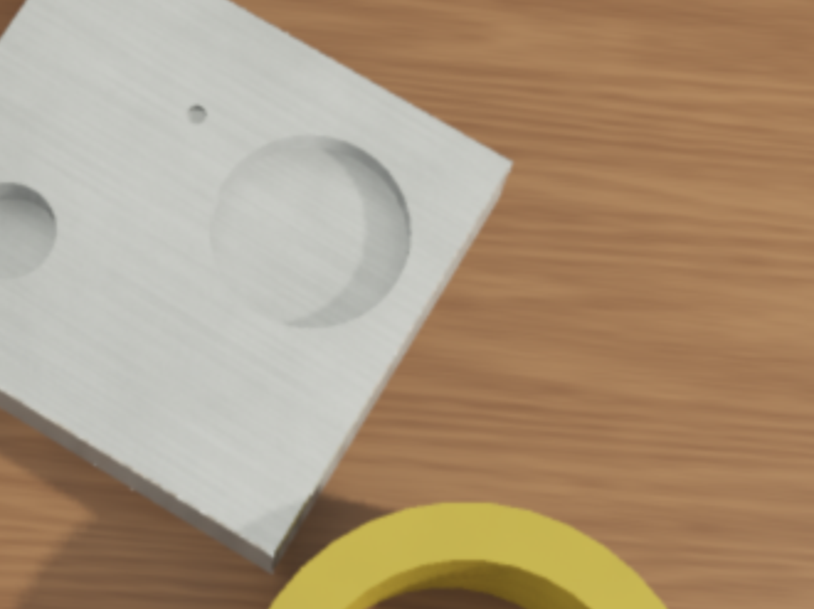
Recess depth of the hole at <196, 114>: 0.3 centimeters
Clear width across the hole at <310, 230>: 4.7 centimeters
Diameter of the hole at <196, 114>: 0.5 centimeters
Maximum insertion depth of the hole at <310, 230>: 0.9 centimeters
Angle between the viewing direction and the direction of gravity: 15 deg
